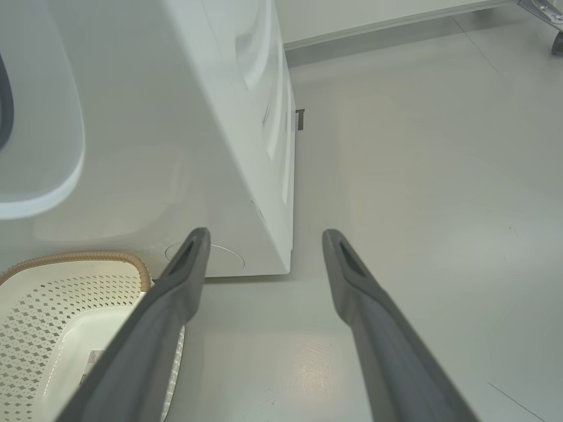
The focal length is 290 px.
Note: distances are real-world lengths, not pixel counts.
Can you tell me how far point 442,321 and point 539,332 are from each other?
0.349 ft

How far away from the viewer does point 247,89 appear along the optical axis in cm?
31.0

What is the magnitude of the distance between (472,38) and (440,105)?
0.322m

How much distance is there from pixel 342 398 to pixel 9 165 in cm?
47.6

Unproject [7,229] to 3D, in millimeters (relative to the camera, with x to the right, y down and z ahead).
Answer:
(-376, 24, 350)

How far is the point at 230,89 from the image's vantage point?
256mm

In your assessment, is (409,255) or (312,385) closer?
(312,385)

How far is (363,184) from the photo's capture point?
573 millimetres

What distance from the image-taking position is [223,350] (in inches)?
16.06

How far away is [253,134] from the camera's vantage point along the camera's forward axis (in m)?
0.314

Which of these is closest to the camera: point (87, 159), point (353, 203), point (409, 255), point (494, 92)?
point (87, 159)

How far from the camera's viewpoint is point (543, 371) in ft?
1.069

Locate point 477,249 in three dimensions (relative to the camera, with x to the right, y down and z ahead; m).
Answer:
(0.286, 0.058, 0.440)

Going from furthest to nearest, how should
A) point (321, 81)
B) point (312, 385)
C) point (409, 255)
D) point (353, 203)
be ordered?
point (321, 81)
point (353, 203)
point (409, 255)
point (312, 385)

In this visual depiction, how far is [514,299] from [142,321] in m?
0.472

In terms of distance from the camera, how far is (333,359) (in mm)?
373

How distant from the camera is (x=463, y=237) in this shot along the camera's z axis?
459mm

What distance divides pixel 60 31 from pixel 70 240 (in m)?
0.286

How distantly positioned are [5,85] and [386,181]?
1.806 feet

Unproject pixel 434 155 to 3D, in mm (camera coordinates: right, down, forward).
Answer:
(289, -104, 583)

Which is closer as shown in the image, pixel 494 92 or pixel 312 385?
pixel 312 385

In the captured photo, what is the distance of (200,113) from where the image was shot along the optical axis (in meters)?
0.222

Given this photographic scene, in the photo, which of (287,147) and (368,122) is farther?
(368,122)
